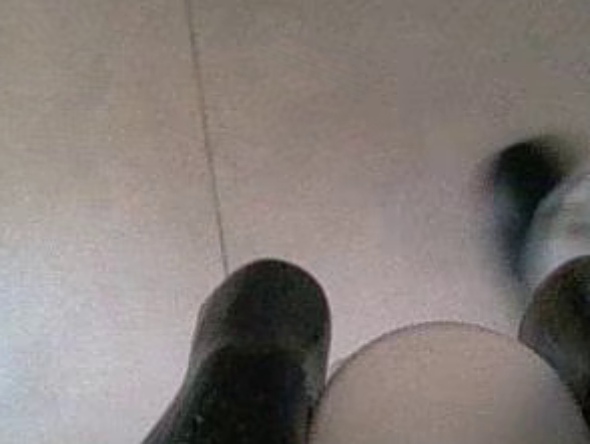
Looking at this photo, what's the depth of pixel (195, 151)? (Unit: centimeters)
61.6 centimeters.
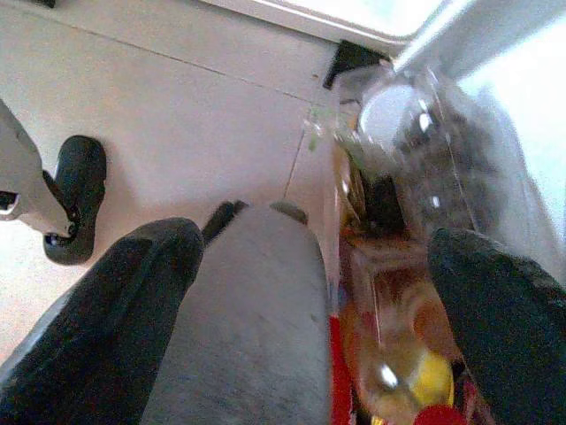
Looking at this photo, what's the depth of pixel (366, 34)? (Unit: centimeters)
44.8 centimeters.
